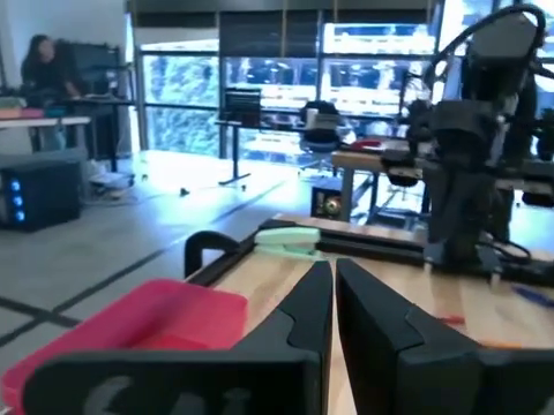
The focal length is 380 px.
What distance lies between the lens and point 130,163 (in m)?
4.766

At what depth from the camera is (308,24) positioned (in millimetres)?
4276

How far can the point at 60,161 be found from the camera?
3082 mm

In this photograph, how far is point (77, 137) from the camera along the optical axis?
3528 mm

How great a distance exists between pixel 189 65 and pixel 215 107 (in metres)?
0.623

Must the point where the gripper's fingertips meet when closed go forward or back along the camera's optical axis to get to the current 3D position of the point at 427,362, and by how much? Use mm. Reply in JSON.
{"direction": "back", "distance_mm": 60}

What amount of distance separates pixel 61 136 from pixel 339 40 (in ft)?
9.921

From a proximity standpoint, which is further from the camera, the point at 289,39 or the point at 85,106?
the point at 289,39

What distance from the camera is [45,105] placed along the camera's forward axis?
338.5cm

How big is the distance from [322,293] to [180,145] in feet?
17.338

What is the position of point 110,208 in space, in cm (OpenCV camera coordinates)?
(-155.6, 0.6, 357.5)

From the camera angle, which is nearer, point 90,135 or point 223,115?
point 90,135

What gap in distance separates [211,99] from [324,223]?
4.349 meters

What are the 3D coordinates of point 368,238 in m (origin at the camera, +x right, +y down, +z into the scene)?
(0.179, 0.060, 0.721)

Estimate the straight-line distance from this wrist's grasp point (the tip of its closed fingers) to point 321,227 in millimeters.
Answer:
671

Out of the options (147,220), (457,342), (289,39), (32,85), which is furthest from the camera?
(289,39)

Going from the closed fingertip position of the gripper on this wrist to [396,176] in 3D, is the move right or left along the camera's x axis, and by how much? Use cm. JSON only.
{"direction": "right", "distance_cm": 13.4}

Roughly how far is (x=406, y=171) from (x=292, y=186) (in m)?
4.057

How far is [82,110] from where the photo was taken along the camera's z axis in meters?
3.717

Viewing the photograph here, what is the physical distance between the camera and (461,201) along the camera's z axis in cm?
39.4

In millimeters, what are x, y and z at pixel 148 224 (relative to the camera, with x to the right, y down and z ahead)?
(-1075, 141, 3192)

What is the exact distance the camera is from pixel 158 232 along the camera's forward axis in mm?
3024

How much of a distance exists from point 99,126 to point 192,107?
4.058ft

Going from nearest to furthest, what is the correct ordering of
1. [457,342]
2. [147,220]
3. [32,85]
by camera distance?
[457,342]
[147,220]
[32,85]

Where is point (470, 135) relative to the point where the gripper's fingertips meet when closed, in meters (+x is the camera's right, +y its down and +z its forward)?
(0.177, -0.092, 0.253)

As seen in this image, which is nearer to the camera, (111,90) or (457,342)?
(457,342)

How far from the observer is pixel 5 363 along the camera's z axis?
155.7 cm
